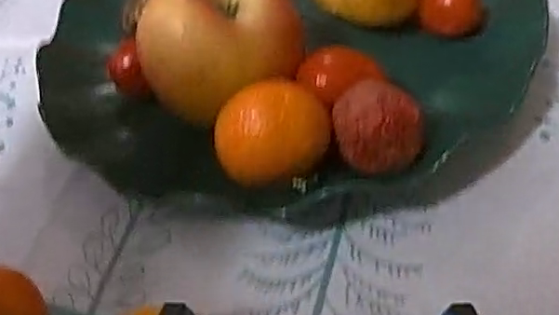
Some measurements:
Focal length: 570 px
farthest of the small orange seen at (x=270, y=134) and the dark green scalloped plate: the dark green scalloped plate
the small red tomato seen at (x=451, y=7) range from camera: 24 centimetres
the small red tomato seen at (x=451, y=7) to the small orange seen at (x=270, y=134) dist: 11 centimetres
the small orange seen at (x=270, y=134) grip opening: 4 centimetres
